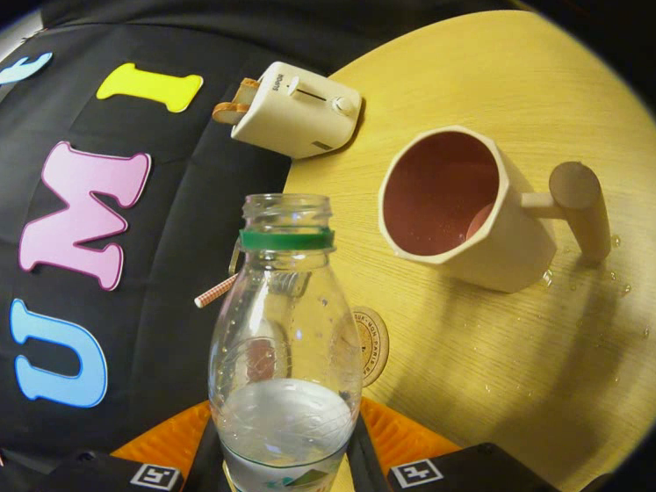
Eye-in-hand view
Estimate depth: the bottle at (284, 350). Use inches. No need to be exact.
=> 3
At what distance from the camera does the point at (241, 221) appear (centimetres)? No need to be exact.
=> 65
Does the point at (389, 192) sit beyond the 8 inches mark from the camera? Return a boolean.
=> False
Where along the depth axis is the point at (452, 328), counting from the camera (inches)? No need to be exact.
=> 8
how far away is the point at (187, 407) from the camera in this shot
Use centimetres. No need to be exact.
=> 58
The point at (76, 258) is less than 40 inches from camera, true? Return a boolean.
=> True
